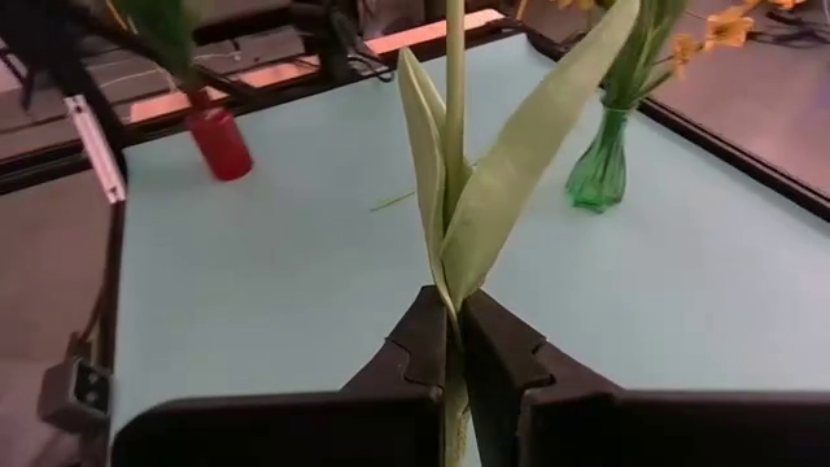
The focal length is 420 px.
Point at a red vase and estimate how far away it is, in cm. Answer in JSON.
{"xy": [212, 123], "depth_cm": 52.4}
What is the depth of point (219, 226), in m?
0.53
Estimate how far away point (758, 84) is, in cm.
221.5
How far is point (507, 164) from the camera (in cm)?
10.6
